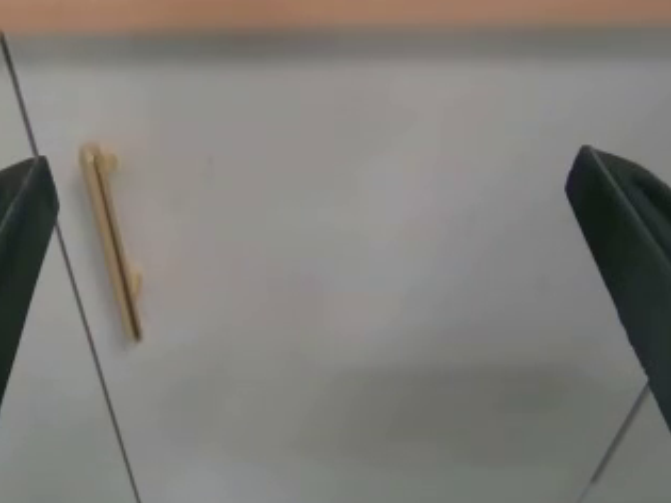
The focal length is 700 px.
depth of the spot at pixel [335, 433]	58 centimetres
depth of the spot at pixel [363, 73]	33 centimetres
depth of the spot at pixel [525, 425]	58 centimetres
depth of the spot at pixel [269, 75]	32 centimetres
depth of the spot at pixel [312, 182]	38 centimetres
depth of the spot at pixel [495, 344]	50 centimetres
